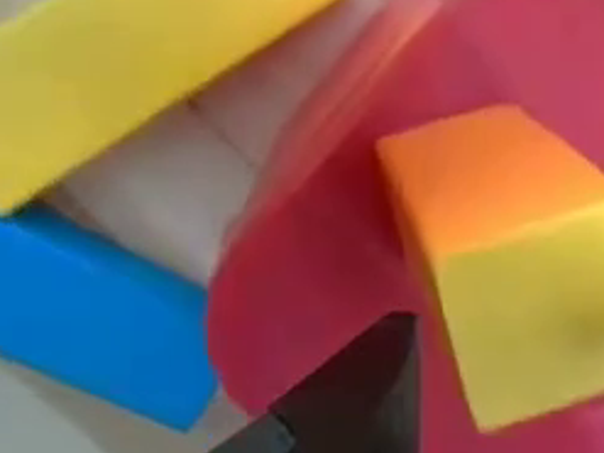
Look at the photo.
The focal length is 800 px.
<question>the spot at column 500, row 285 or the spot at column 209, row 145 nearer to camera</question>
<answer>spot at column 500, row 285</answer>
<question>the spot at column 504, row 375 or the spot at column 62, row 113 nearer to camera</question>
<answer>spot at column 504, row 375</answer>
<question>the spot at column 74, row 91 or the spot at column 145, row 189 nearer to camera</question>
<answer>spot at column 74, row 91</answer>
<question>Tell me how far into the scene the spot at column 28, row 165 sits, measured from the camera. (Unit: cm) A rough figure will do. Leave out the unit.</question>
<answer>14</answer>
